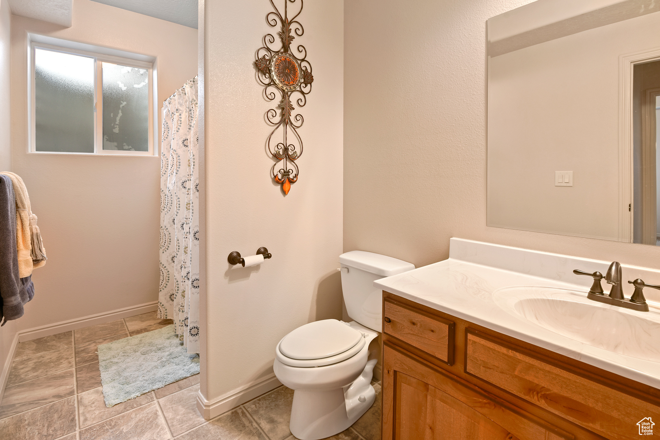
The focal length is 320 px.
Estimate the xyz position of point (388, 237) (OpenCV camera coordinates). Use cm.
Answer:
(34, 10, 187)

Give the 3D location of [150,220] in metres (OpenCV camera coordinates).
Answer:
(-1.63, 0.01, 2.90)

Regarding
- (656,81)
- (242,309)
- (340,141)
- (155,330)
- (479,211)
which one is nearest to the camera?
(656,81)

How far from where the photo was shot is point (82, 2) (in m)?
2.47

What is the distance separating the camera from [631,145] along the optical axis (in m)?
1.06

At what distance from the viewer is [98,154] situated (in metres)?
2.66

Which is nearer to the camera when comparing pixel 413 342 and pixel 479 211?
pixel 413 342

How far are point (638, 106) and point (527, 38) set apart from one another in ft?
1.58

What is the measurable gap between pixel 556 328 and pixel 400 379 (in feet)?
1.75

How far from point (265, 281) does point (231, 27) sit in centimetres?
133

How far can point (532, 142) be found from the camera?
4.20 feet

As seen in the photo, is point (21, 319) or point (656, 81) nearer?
point (656, 81)

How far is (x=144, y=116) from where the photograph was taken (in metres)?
2.92

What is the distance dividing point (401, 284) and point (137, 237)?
260 cm

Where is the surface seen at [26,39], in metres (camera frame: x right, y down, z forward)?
(-2.22, -1.32, 2.34)

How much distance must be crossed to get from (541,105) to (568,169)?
10.7 inches

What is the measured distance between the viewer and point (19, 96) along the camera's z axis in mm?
2328

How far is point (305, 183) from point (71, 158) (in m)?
1.99

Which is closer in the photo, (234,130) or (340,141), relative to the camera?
(234,130)

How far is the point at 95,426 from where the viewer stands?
1596mm

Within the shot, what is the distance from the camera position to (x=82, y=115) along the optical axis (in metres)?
2.68

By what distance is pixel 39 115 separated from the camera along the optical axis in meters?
2.52

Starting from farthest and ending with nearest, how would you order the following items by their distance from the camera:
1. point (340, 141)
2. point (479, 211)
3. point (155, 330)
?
point (155, 330), point (340, 141), point (479, 211)
